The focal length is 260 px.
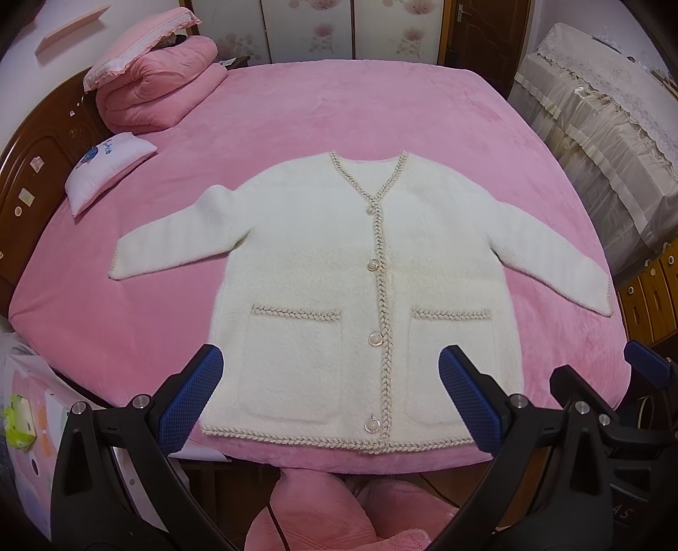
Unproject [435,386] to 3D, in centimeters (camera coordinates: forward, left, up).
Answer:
(43.5, -18.5, -20.5)

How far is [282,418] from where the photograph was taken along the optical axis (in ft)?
1.369

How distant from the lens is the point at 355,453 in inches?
15.32

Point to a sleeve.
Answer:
[170,241]

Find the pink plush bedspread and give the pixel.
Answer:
(339, 114)

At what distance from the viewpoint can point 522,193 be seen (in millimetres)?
737

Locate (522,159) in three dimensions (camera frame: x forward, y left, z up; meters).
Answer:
(0.858, -0.825, 0.523)

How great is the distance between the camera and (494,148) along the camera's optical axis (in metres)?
0.883

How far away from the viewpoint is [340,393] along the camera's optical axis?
441 mm

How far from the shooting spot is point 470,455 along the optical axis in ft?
1.207

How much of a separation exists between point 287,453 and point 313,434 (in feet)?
0.213

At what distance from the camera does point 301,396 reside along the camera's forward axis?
1.439 ft

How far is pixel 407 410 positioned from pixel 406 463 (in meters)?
0.106

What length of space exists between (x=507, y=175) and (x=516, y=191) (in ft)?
0.303

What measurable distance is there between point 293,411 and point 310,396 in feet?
0.141

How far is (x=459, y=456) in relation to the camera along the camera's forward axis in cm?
37.1
